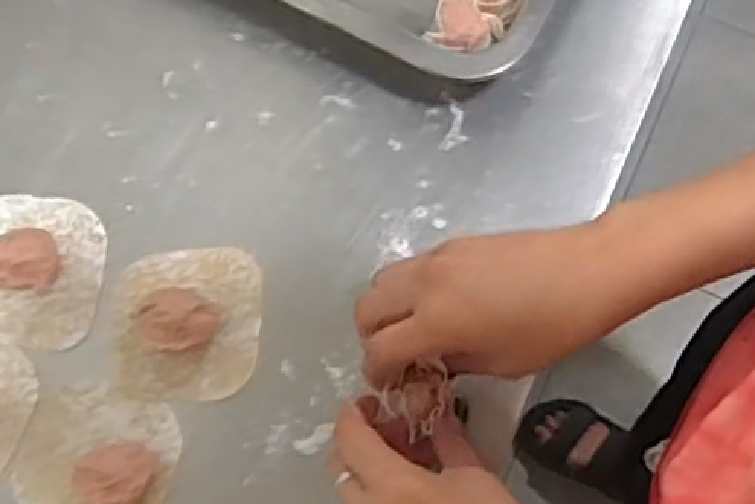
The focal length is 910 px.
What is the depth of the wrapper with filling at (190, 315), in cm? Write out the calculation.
Endpoints: (189, 249), (189, 402)
Actual size ≈ 7.8 cm
Size in the image = 402 - 249 = 153 px
Distance from the camera = focal length * actual size / size in the image = 910 * 7.8 / 153 = 46.4 cm
